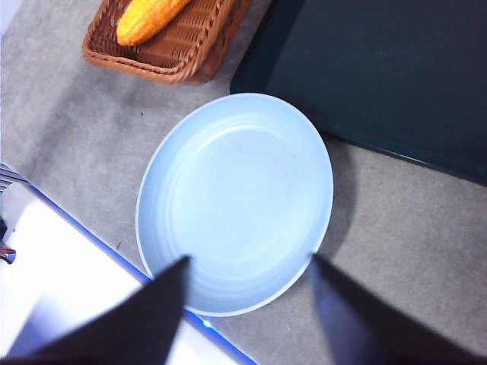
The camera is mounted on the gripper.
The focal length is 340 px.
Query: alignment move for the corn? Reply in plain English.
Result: 12.0 cm to the left and 10.5 cm up in the gripper's own frame.
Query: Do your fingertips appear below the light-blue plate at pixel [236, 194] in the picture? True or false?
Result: True.
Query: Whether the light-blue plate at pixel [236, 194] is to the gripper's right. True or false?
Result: False
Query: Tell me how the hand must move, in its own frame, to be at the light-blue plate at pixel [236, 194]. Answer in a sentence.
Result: The hand-frame displacement from the fingertips to the light-blue plate at pixel [236, 194] is 1.3 cm to the left, 5.6 cm down and 19.3 cm forward.
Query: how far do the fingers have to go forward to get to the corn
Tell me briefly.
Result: 34.0 cm from the fingertips.
